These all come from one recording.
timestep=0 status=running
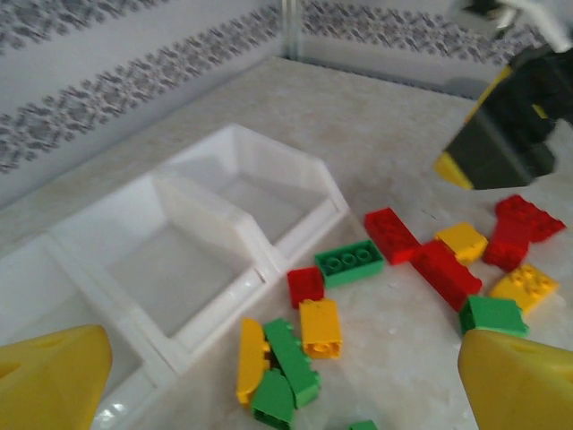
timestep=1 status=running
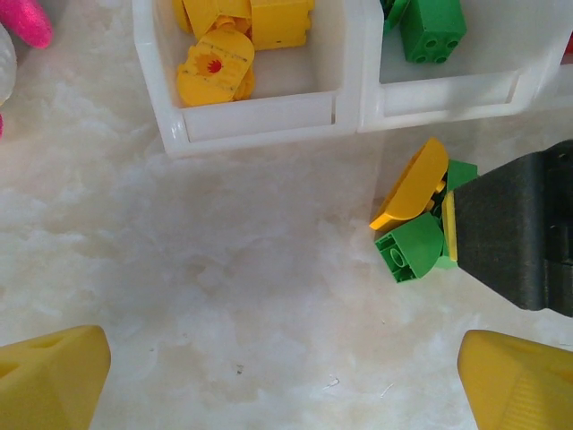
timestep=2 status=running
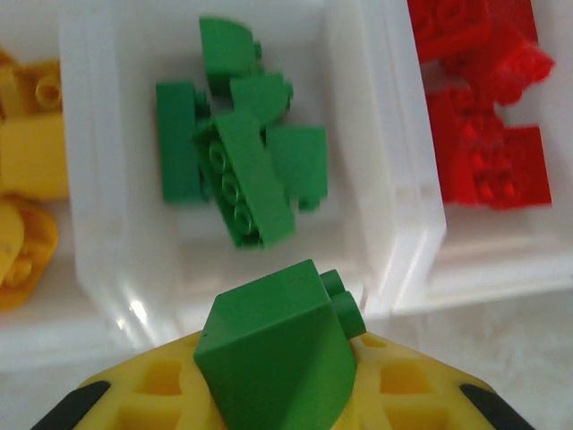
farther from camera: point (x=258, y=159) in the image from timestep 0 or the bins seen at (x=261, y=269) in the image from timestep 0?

point (x=258, y=159) in the image from timestep 0

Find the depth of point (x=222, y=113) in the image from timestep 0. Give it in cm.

63.4

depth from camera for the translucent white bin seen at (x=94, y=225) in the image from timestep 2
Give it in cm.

13.1

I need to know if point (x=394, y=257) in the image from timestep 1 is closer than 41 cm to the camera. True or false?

True.

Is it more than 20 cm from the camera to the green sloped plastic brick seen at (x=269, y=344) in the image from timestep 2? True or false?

False.

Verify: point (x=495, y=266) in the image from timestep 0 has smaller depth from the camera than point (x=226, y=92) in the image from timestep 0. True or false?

True.

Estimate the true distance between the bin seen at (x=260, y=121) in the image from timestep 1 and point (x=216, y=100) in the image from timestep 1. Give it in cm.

3.4

